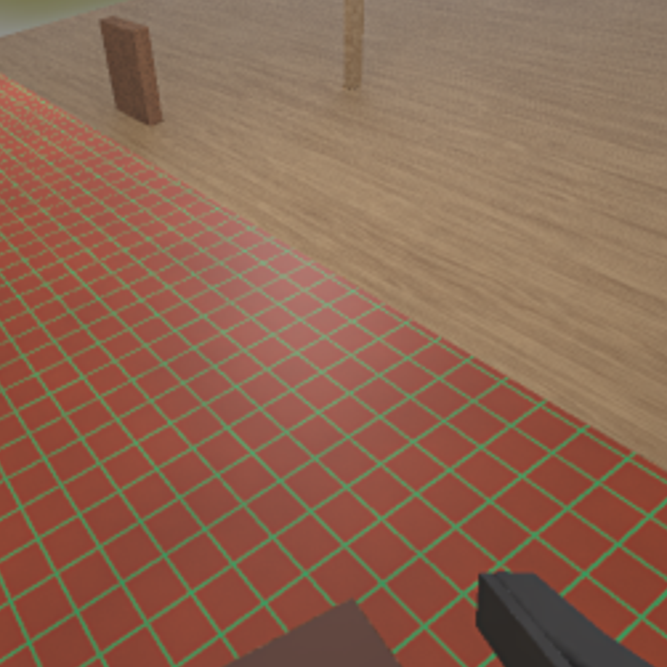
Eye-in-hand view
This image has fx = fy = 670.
Query: Say the depth of the spot at (147, 660). Use mm. A rough figure will do. Leave out the unit.
Result: 218
Query: What's the depth to the spot at (205, 471)? Use mm. A rough figure will do. Leave out the unit.
Result: 279
Query: How far does the spot at (205, 471) sit from the spot at (104, 657)? Use mm. A rough figure will do. Leave out the unit.
Result: 83
Query: Which of the two, the spot at (232, 352) or the spot at (104, 657), is further from the camera?
Result: spot at (232, 352)
Query: Quick one: depth of the spot at (641, 259)? Use mm. A rough figure will do. Leave out the unit.
Result: 1816
Query: Check whether the distance from the camera to the spot at (65, 405) is below 200 mm. Write 1 for yes and 0 for no.
Result: 0
